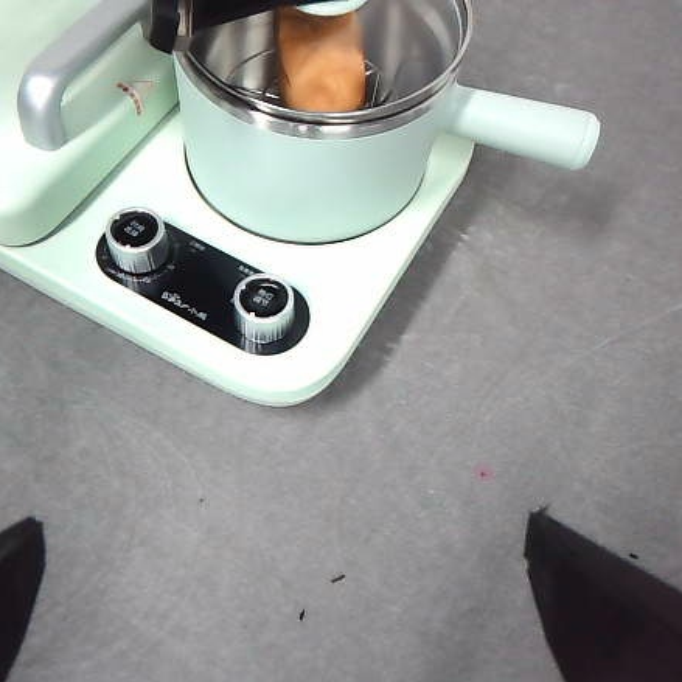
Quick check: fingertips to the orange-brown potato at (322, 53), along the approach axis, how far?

30.8 cm.

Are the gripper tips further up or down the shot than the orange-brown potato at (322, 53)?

Down.

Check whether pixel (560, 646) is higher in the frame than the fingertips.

No.

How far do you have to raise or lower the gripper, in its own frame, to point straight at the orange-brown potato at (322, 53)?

9.4 cm up.

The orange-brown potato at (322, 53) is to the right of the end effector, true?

Yes.

